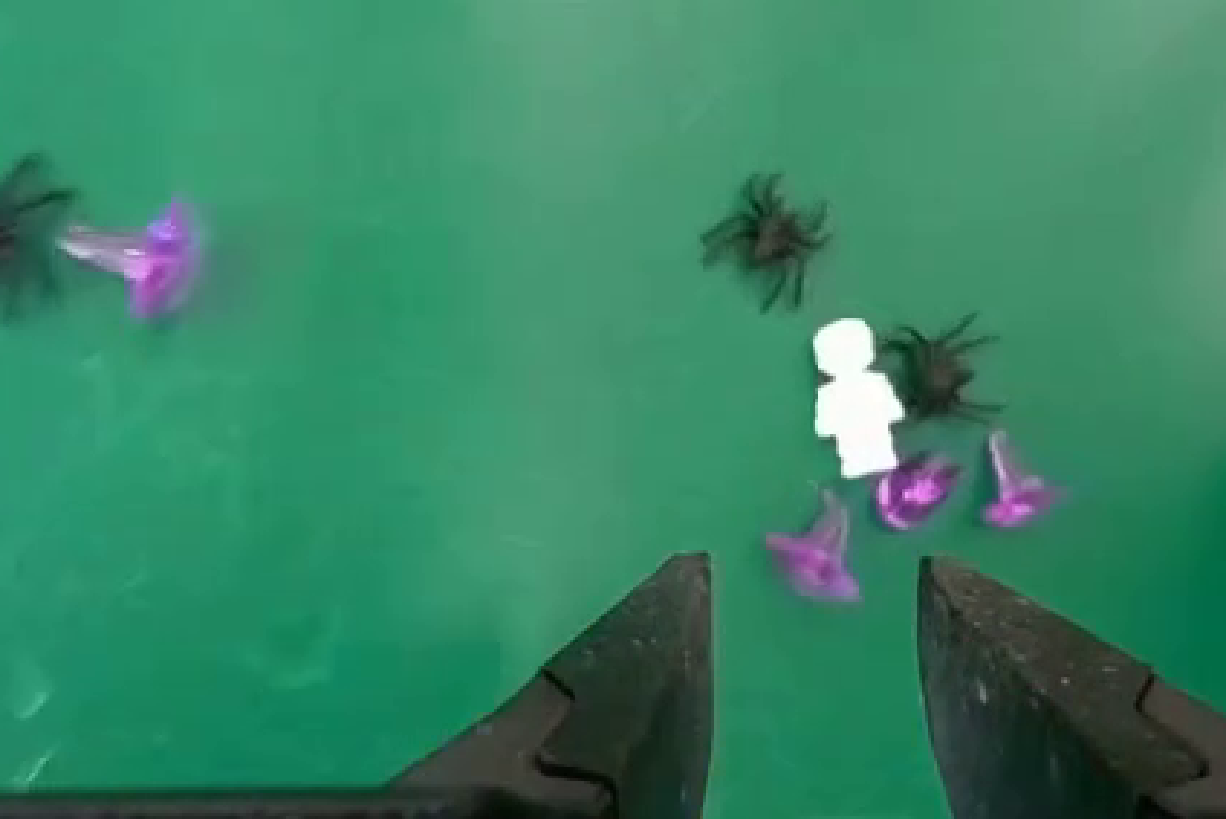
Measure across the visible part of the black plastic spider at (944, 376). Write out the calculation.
Actual size ≈ 2.0 cm
Edge pixels: (936, 336), (952, 415)
Apparent size = √((952 − 936)² + (415 − 336)²) = 81 px
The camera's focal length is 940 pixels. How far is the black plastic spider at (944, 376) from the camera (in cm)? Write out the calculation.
Depth = focal length × actual size / apparent size = 940 × 2.0 / 81 = 23.2 cm
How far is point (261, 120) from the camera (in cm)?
18.6
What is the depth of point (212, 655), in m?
0.166
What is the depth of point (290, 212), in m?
0.185
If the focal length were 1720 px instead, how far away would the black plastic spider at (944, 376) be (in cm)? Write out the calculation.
Depth = focal length × actual size / apparent size = 1720 × 2.0 / 81 = 42.5 cm
